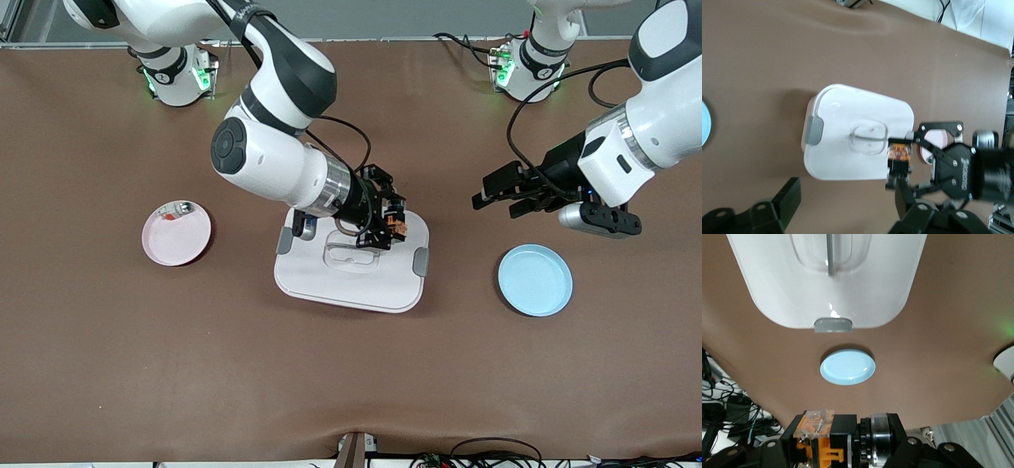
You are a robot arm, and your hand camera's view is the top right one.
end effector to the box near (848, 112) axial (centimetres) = 31.1
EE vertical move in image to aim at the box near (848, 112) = up
